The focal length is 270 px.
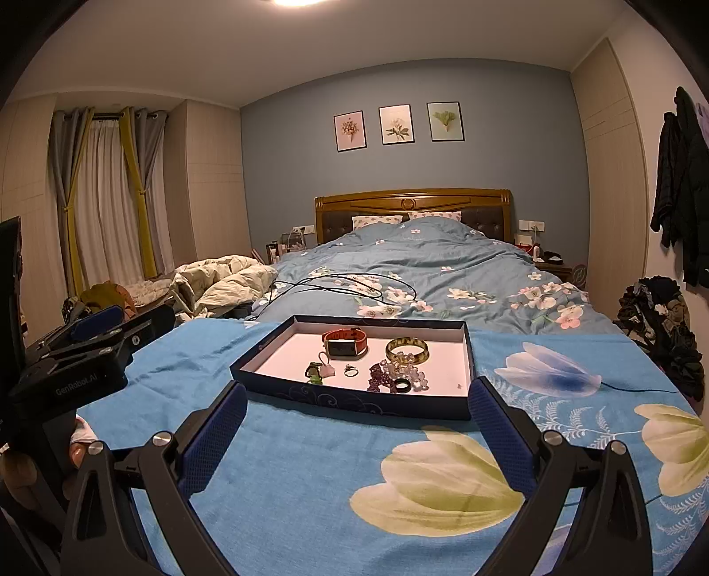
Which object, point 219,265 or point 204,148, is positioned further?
point 204,148

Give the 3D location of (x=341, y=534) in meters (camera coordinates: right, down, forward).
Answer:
(-0.010, 0.165, 0.146)

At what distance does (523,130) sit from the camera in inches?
66.08

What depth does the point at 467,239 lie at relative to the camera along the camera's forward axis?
180.9 centimetres

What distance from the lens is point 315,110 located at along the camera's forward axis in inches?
86.98

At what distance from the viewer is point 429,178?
2.16m

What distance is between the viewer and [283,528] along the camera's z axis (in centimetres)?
15.0

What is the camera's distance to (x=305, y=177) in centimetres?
251.7

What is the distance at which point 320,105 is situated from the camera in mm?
2173

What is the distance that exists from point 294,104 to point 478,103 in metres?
1.84

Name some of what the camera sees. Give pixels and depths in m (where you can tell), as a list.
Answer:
- amber bangle (408, 349)
- small silver ring (350, 370)
- green charm (313, 372): 0.343 m
- orange-strapped rectangular watch (344, 343): 0.388 m
- white floor (446, 363): 0.351 m
- black ring (402, 385)

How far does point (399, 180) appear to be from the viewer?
2259 millimetres

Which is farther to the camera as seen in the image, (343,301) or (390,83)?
(390,83)

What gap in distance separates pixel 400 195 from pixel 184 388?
2300mm

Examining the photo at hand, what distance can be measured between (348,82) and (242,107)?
136.6cm

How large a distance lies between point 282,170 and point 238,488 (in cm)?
295.5

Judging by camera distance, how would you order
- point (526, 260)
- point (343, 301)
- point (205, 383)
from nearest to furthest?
point (205, 383)
point (343, 301)
point (526, 260)

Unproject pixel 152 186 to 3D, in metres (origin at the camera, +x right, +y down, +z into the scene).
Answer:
(-2.029, -1.204, 1.945)
